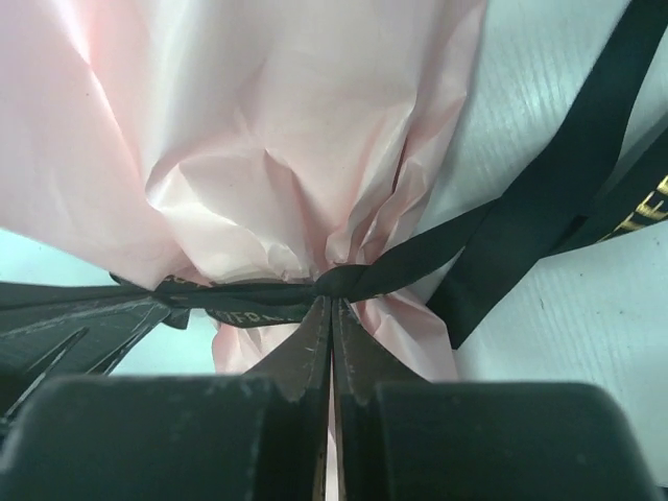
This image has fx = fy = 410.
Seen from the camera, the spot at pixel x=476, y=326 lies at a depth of 18.8 centimetres.
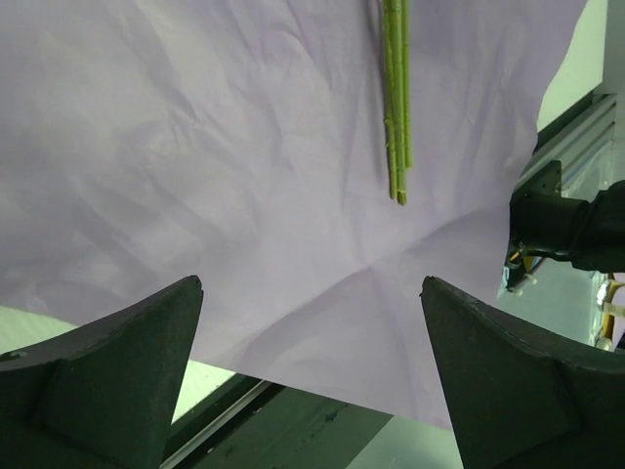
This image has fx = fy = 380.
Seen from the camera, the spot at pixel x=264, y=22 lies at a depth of 20.7 centimetres.
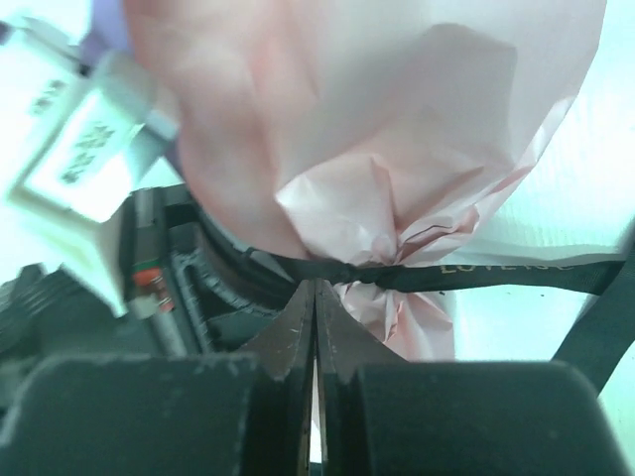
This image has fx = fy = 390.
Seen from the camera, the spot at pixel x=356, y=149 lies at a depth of 19.9 centimetres.
